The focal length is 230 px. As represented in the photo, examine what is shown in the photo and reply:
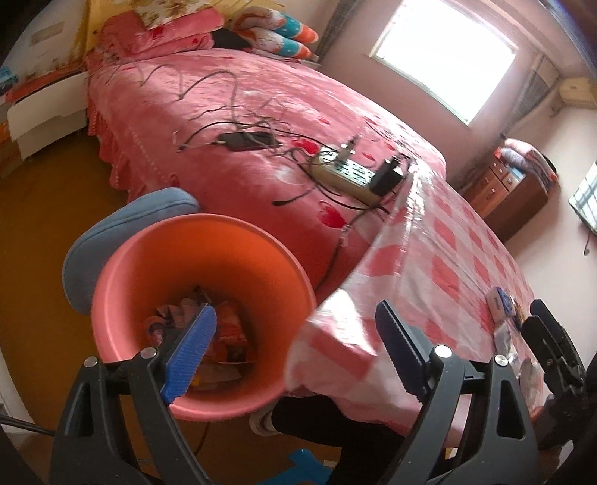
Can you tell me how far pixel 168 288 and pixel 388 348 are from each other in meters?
0.31

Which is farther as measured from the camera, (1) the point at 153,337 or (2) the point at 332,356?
(1) the point at 153,337

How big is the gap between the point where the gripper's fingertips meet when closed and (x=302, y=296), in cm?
11.8

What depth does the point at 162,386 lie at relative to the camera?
5.5 centimetres

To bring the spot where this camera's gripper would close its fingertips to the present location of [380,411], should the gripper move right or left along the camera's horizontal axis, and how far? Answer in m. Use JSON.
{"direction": "right", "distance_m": 0.063}

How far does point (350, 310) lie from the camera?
182mm

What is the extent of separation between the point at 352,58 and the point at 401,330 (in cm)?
309.6

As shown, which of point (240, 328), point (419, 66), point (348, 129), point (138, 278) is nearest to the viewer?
point (138, 278)

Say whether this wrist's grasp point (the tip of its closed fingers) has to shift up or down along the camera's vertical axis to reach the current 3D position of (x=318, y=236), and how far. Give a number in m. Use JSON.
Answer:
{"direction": "up", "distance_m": 0.045}

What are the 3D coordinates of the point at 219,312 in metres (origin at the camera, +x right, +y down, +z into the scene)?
(-0.120, 0.110, 0.342)

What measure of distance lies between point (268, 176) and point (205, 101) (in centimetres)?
35.6

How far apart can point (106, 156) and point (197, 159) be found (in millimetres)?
546

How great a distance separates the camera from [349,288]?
21.0cm

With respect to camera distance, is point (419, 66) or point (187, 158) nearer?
point (187, 158)

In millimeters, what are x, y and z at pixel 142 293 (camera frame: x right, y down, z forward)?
(-189, 61, 234)

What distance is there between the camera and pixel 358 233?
1.176 feet

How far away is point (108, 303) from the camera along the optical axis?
0.15 meters

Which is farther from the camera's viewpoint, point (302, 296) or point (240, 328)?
point (240, 328)

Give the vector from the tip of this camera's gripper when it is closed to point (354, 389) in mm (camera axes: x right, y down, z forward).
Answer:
(42, 69, 4)

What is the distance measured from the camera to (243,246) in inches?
10.76

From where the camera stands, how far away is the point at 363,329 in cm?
16.4

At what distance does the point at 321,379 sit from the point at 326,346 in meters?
0.03

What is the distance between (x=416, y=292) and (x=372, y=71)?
2901 millimetres

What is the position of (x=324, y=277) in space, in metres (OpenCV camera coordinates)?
(0.041, 0.048, 0.319)

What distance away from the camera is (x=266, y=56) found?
1.30 meters

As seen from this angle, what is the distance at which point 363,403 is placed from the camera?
0.13m

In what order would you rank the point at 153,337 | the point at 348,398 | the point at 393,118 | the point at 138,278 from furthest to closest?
the point at 393,118, the point at 153,337, the point at 138,278, the point at 348,398
